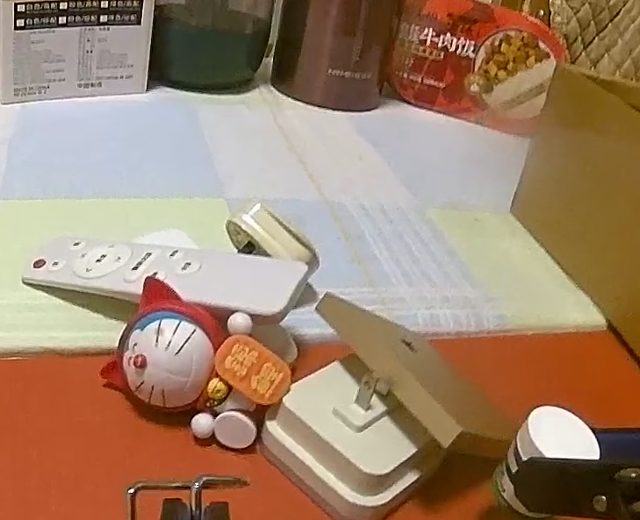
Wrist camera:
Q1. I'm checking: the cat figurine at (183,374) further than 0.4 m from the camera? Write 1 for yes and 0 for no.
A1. 0

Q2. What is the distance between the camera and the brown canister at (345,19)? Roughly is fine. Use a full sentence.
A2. The range from the camera to the brown canister at (345,19) is 0.58 m.

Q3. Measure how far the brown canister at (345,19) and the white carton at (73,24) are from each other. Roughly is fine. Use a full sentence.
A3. The distance of the brown canister at (345,19) from the white carton at (73,24) is about 0.24 m.

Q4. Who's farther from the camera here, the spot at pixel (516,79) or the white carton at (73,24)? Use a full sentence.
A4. Depth comparison of the spot at pixel (516,79) and the white carton at (73,24): the farther is the spot at pixel (516,79).

